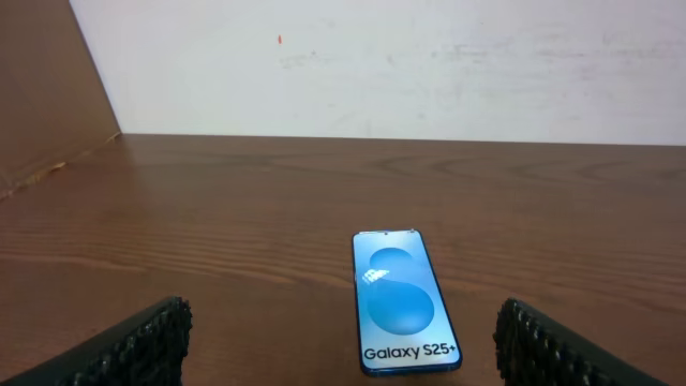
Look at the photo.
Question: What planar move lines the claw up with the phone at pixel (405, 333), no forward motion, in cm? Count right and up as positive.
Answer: [4.7, -14.5]

